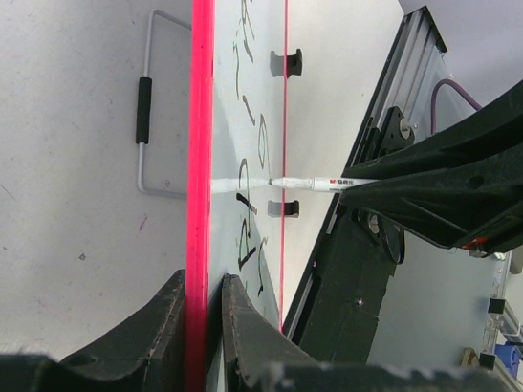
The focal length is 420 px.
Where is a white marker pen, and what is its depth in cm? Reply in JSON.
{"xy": [325, 185], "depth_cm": 27.7}
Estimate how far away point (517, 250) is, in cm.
215.9
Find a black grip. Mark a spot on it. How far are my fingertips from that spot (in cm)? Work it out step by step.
Where the fingertips would meet: at (206, 281), depth ≈ 14.9 cm
Black grip: at (145, 81), depth ≈ 33.4 cm
Forward = object depth − fingertip depth = 33.4 − 14.9 = 18.5 cm
Right of the fingertips ≈ -5.5 cm
Down from the fingertips ≈ -14.1 cm
Straight-line distance = √(forward² + right² + down²) = √(18.5² + (-5.5)² + (-14.1)²) = 23.9 cm
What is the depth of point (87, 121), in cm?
30.5
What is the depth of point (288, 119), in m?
0.450
